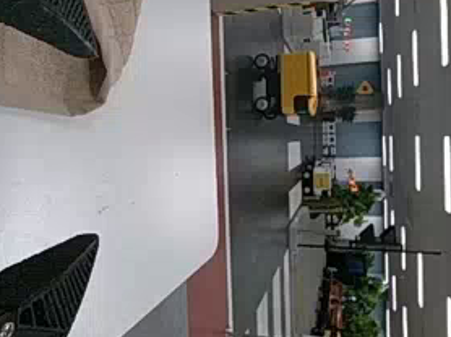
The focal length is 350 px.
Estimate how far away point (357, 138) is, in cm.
1277.6
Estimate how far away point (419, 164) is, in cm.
784.5
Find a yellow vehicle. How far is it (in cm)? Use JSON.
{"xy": [291, 98], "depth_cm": 412.5}
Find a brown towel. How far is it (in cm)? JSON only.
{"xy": [5, 70], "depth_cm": 24.6}
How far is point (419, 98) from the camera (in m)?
7.87
